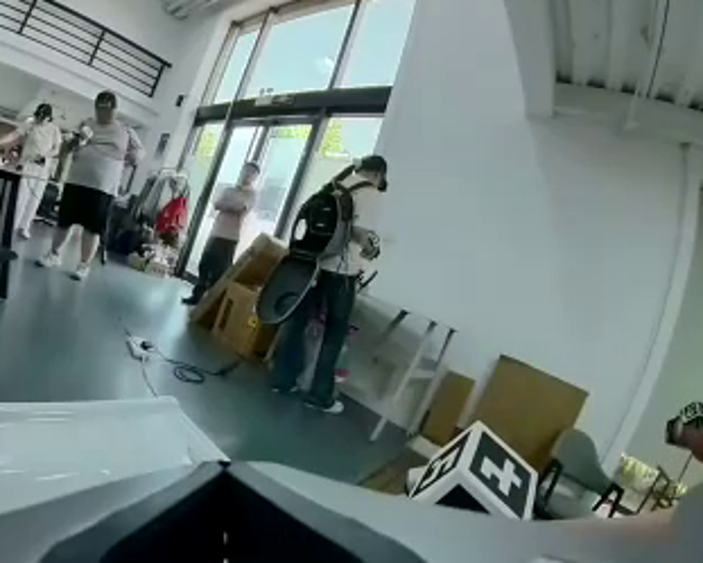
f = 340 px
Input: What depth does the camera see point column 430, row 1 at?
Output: Approximately 296 cm.
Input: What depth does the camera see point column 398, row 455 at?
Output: Approximately 190 cm.
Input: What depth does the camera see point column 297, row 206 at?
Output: Approximately 364 cm.
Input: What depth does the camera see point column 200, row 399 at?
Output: Approximately 144 cm.
